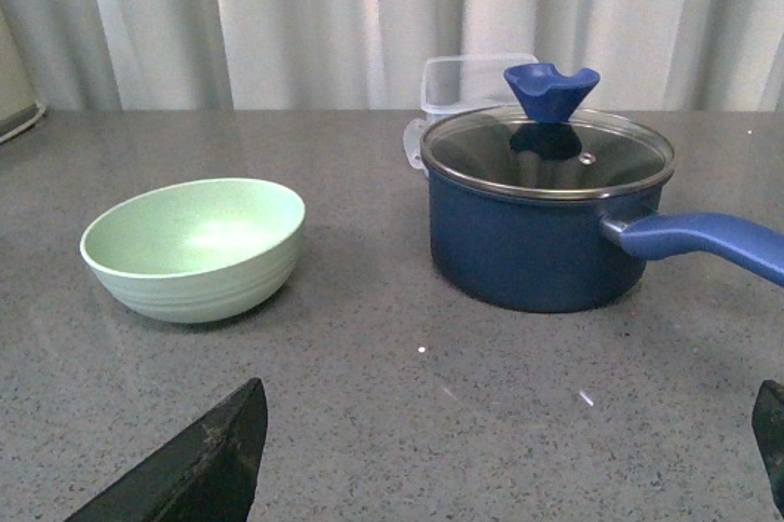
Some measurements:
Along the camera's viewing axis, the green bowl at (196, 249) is 43.2 cm out.
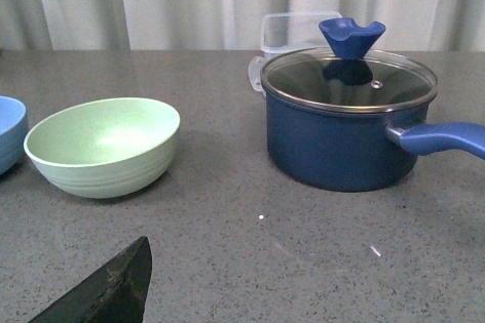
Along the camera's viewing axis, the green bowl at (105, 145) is 43.5 cm out.
